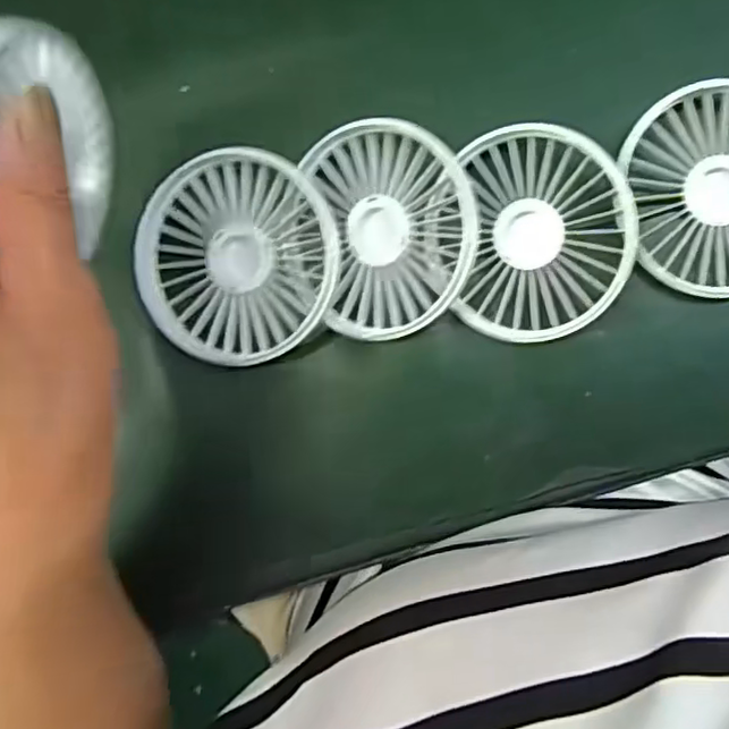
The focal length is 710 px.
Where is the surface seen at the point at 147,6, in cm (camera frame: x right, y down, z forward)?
(-9.2, -16.1, 33.0)

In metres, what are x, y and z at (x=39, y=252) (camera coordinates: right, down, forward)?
(-0.089, -0.033, 0.222)

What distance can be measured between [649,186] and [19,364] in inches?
9.28

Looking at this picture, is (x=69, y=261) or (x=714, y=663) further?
(x=69, y=261)

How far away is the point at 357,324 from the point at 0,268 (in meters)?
0.131

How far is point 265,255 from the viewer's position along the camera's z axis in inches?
12.26

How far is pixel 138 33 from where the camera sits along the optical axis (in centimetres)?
32.9

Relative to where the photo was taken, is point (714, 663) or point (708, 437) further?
point (708, 437)

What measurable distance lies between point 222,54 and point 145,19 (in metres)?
0.036

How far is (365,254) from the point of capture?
304mm

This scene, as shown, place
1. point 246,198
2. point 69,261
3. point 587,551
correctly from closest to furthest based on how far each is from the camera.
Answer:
1. point 69,261
2. point 587,551
3. point 246,198

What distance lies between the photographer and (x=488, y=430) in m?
0.309

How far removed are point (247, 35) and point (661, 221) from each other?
0.203m

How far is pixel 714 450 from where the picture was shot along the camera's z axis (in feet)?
0.961

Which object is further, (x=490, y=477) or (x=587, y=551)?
(x=490, y=477)

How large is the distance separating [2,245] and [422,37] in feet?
0.648

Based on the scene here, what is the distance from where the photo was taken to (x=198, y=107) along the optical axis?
0.328 m

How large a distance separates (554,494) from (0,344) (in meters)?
0.214

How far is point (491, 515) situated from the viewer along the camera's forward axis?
0.314 metres

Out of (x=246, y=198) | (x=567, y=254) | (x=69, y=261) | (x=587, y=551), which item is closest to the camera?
(x=69, y=261)

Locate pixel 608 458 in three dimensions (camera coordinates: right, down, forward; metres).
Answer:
(0.109, 0.041, 0.301)

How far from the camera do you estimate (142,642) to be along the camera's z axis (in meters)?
0.316

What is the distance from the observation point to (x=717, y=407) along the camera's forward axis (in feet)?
0.955
